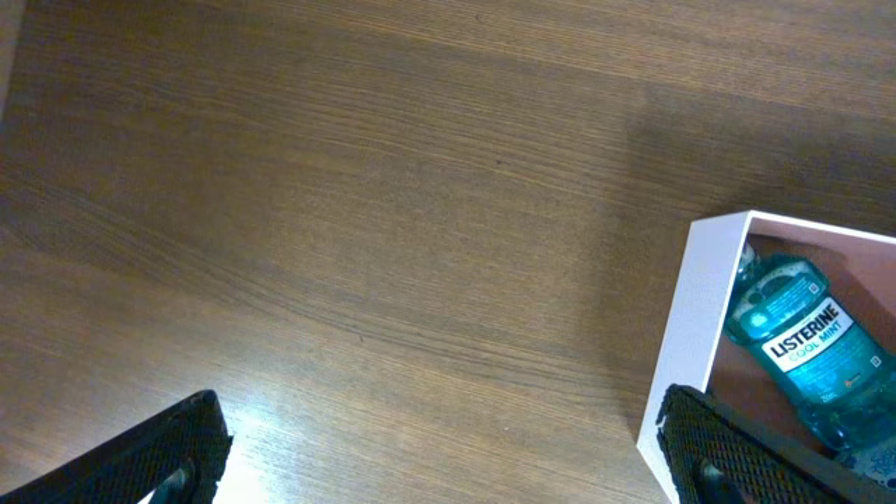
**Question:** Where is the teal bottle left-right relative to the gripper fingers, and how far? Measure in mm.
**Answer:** right 254

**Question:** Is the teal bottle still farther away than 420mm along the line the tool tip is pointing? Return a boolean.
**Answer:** False

